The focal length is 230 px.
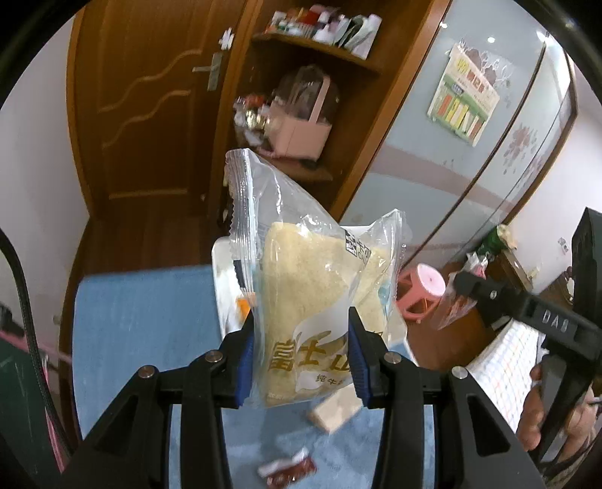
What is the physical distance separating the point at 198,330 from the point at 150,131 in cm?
108.6

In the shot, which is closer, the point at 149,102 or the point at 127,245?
the point at 149,102

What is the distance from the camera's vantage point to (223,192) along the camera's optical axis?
133.6cm

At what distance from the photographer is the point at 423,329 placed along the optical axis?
1.396m

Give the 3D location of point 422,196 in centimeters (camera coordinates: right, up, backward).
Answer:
(55.2, 26.5, -91.5)

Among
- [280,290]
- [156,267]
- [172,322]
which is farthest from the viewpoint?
[156,267]

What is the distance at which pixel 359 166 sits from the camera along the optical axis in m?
0.661

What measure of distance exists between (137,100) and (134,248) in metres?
0.835

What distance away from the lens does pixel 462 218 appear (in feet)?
4.044

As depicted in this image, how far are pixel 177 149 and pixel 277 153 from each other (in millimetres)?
670

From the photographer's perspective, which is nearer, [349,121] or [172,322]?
[172,322]

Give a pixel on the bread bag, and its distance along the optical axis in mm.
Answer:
(316, 301), 104 mm

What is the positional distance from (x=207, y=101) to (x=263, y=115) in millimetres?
339

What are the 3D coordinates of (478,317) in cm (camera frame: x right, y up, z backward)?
(173.7, -59.8, -169.2)

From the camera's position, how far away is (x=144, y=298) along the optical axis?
1.171 ft

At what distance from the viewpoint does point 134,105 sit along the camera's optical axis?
2.377ft

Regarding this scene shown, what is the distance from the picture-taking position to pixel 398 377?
0.205 feet

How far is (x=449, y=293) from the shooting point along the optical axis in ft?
0.519
